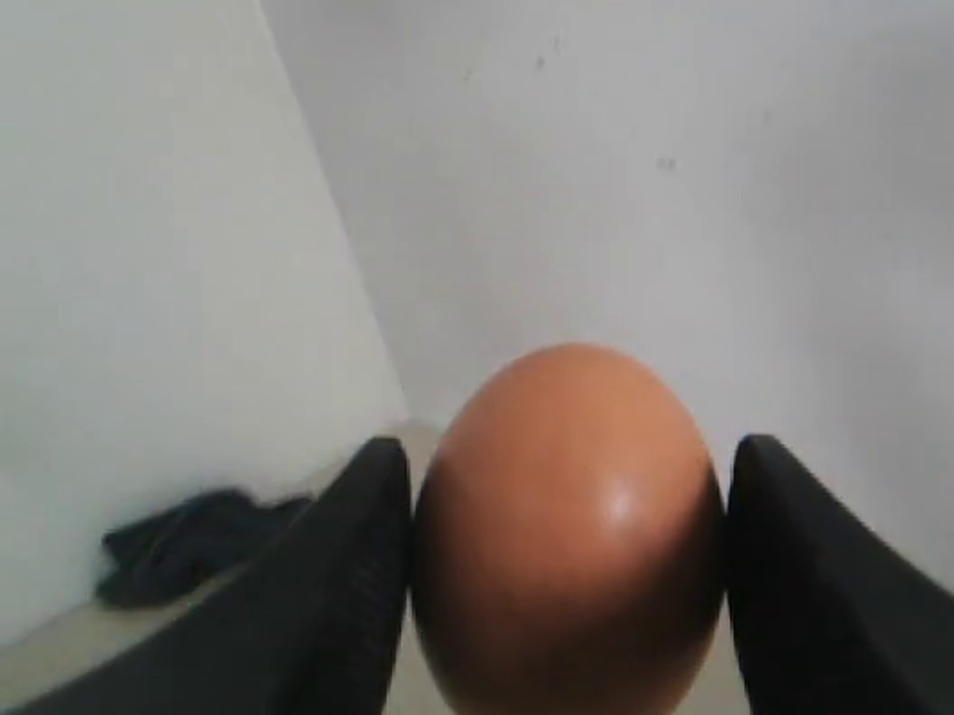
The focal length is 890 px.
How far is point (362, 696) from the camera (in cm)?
9.7
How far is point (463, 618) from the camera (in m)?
0.10
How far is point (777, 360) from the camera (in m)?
0.64
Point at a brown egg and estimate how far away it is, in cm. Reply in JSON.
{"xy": [568, 580], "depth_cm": 9.9}
